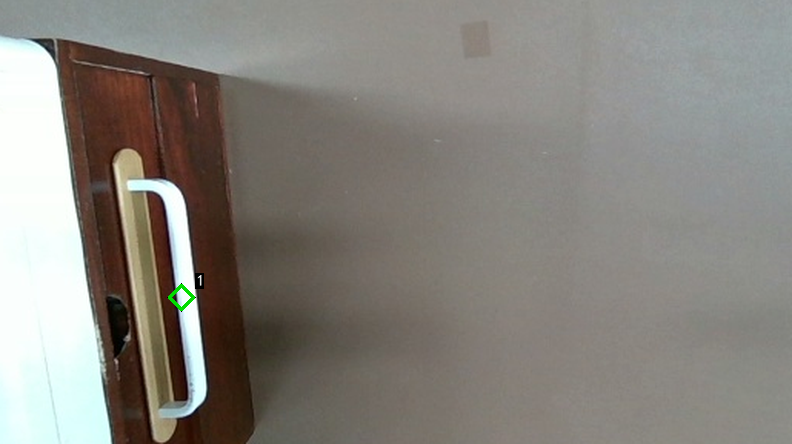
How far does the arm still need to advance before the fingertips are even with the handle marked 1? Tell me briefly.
Approx. 25.0cm.

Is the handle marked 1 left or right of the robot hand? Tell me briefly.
Left, as far as I can tell.

